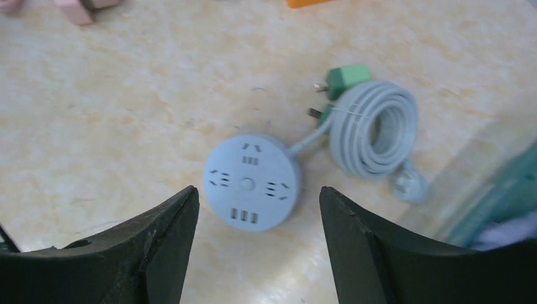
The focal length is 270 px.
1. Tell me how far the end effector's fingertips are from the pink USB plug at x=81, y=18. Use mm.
It measures 402 millimetres.
